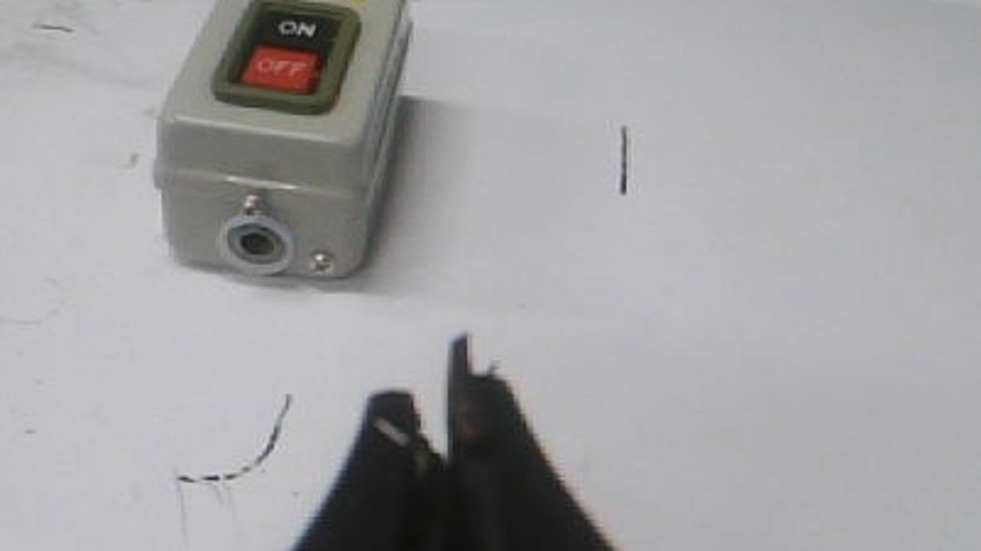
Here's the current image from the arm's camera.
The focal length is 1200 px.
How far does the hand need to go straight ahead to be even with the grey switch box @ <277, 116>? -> around 7.8 in
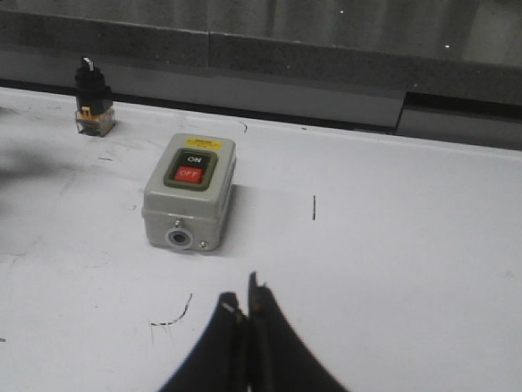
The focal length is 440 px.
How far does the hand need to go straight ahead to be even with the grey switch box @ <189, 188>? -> around 7.9 in
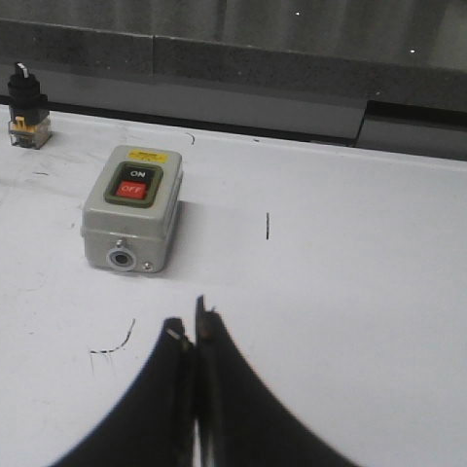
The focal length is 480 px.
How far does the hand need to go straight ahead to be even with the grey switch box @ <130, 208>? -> around 7.9 in
